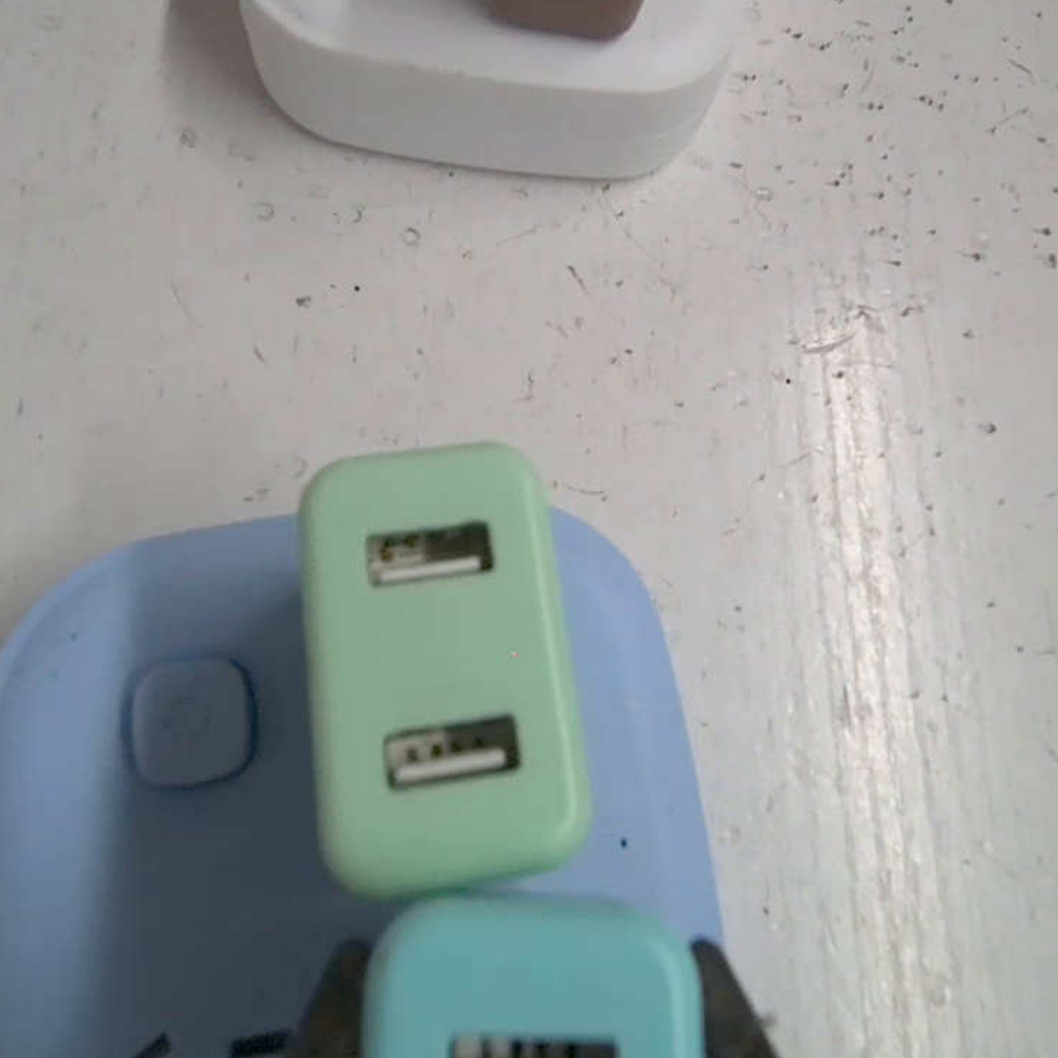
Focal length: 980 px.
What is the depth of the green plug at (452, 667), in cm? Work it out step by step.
Physical size ≈ 2.5 cm
Endpoints: (309, 684), (568, 655)
Size in the image = √((568 - 309)² + (684 - 655)²) = 261 px
Depth = focal length × physical size / size in the image = 980 × 2.5 / 261 = 9.4 cm
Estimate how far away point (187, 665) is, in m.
0.133
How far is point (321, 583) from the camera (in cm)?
9.6
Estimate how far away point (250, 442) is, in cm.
17.8
